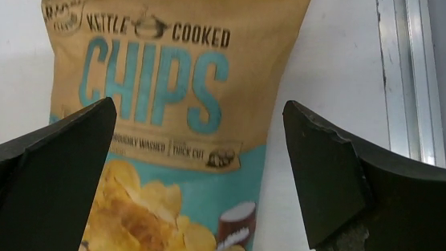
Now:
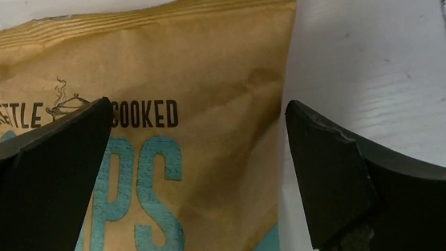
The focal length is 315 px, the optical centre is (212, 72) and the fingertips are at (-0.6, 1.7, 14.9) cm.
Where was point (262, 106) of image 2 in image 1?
[282, 47]
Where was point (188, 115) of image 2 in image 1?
[236, 43]
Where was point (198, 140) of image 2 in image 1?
[240, 59]
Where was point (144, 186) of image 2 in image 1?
[198, 82]
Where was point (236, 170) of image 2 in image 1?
[260, 83]
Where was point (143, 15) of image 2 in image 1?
out of view
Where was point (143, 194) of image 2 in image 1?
[196, 87]
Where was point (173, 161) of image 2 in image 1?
[222, 69]
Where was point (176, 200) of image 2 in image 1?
[220, 94]
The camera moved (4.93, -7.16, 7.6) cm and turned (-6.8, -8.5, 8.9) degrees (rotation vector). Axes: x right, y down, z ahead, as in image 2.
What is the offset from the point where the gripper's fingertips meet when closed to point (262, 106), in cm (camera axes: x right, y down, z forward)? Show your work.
Match in image 1: (282, 47)
Lens distortion: small
Without the rotation = (282, 47) rotated by (6.8, 8.5, -8.9) degrees = (327, -8)
Parallax in y = -8 - 106 = -114 px
Pixels from centre = -8 - 72 = -80 px
Depth = (focal length * move down - pixels from centre * move ahead) / parallax = (315 * (-7.16) - (-80) * 7.6) / (-114) = (-2255.4 - (-608)) / (-114) = -1647.4 / (-114) = 14.5 cm
Right of the camera = (x - centre x) * depth / focal length = (262 - 212) * 14.5 / 315 = 2.3 cm
Down from the camera = (y - centre y) * depth / focal length = (106 - 72) * 14.5 / 315 = 1.6 cm
From the fingertips = (right, down, depth) - fingertips = (2.3, 1.6, 14.5) - (-0.6, 1.7, 14.9) = (2.9, -0.1, -0.4) cm
If I closed now, would that point be between the fingertips? maybe
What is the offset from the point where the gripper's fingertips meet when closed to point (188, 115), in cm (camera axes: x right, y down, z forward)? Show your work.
Match in image 1: (236, 43)
Lens distortion: small
Without the rotation = (236, 43) rotated by (6.8, 8.5, -8.9) degrees = (277, -4)
Parallax in y = -4 - 115 = -119 px
Pixels from centre = -4 - 72 = -76 px
Depth = (focal length * move down - pixels from centre * move ahead) / parallax = (315 * (-7.16) - (-76) * 7.6) / (-119) = (-2255.4 - (-577.6)) / (-119) = -1677.8 / (-119) = 14.1 cm
Right of the camera = (x - centre x) * depth / focal length = (188 - 212) * 14.1 / 315 = -1.1 cm
Down from the camera = (y - centre y) * depth / focal length = (115 - 72) * 14.1 / 315 = 1.9 cm
From the fingertips = (right, down, depth) - fingertips = (-1.1, 1.9, 14.1) - (-0.6, 1.7, 14.9) = (-0.5, 0.2, -0.8) cm
If I closed now, would that point be between the fingertips? yes
